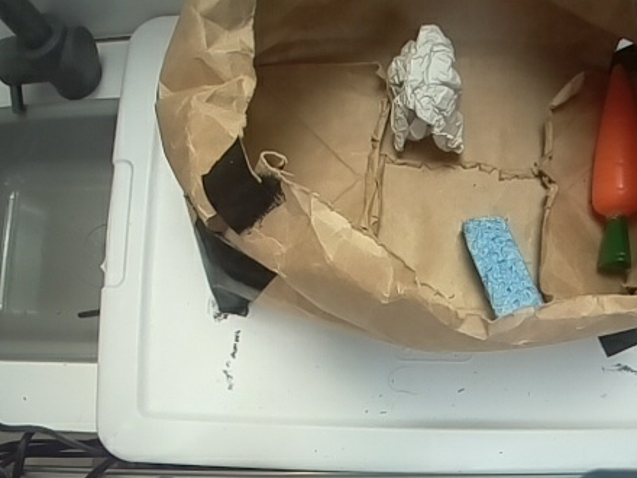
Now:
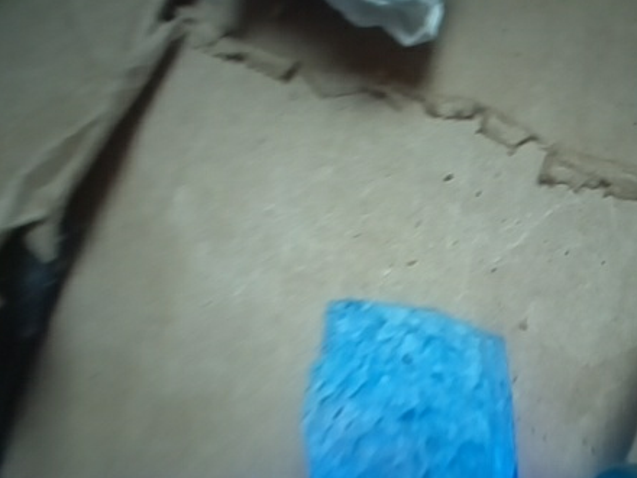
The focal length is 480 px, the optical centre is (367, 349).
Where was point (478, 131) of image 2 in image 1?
[479, 170]
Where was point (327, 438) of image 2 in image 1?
[476, 248]
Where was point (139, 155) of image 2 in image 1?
[384, 199]
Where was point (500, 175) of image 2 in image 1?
[488, 181]
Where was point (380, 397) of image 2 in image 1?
[484, 236]
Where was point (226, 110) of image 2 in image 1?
[405, 180]
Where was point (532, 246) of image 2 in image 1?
[502, 198]
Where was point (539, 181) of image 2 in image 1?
[499, 180]
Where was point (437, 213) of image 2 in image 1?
[475, 195]
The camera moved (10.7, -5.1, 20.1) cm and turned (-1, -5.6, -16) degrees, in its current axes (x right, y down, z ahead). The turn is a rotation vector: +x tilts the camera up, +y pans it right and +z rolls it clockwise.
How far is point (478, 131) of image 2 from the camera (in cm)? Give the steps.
Same point in image 1: (479, 170)
Lens distortion: small
With the camera's turn undone = (479, 170) rotated by (1, 5.6, 16) degrees = (579, 200)
Parallax in x = 579 - 478 = 101 px
Pixels from centre = 579 - 367 = 212 px
Depth = (focal length × move right - pixels from centre × move ahead) / parallax = (480 × 10.7 - 212 × 20.1) / 101 = (5136 - 4261.2) / 101 = 874.8 / 101 = 8.7 cm
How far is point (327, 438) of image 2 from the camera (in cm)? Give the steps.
Same point in image 1: (476, 248)
Lens distortion: small
With the camera's turn undone = (476, 248) rotated by (1, 5.6, 16) degrees = (552, 278)
Parallax in x = 552 - 327 = 225 px
Pixels from centre = 552 - 367 = 185 px
Depth = (focal length × move right - pixels from centre × move ahead) / parallax = (480 × 10.7 - 185 × 20.1) / 225 = (5136 - 3718.5) / 225 = 1417.5 / 225 = 6.3 cm
